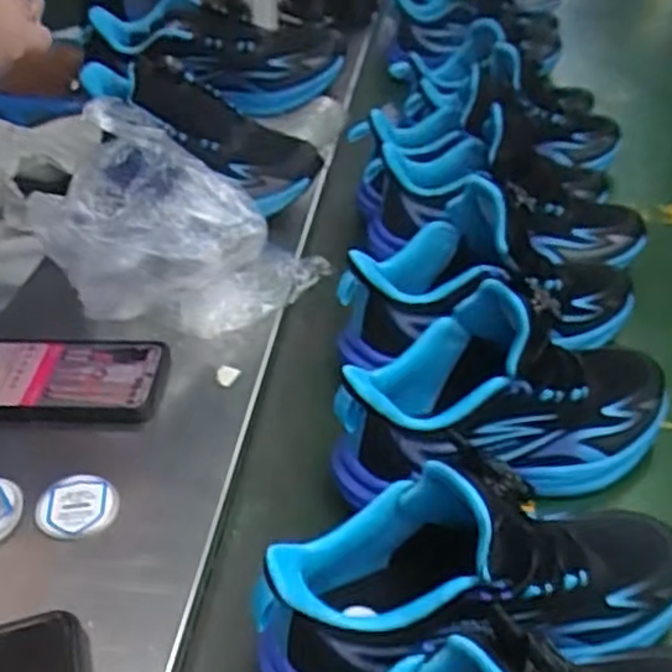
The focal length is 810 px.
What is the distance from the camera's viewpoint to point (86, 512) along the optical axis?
0.499 metres

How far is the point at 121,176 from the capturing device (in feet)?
2.358

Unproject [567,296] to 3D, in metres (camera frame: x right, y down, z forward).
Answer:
(0.178, -0.030, 0.635)

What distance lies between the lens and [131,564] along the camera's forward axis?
0.466 metres

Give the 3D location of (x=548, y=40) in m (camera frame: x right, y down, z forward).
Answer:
(0.307, -0.428, 1.199)

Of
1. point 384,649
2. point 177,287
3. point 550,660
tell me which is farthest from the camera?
point 177,287

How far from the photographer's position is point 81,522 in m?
0.493

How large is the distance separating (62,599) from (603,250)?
0.522 metres

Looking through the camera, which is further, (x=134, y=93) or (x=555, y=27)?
(x=555, y=27)

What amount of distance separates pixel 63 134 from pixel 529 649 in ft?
4.497

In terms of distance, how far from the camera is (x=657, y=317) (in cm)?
70.4

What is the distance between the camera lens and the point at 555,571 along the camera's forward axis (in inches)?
15.53

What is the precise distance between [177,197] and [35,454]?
0.833 ft

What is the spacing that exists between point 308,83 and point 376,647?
2.098 ft

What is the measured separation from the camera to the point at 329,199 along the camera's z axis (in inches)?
33.02

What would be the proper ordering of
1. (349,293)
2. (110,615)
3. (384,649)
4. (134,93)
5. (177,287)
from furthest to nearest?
1. (134,93)
2. (177,287)
3. (349,293)
4. (110,615)
5. (384,649)

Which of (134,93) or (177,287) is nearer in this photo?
(177,287)

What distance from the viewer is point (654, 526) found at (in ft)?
1.522

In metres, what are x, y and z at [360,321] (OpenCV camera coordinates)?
(0.018, -0.011, 0.585)

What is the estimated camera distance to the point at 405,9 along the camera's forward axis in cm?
113.5

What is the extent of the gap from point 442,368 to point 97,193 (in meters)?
0.340

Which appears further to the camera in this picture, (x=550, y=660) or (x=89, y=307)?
(x=89, y=307)

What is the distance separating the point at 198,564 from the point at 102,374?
7.41 inches
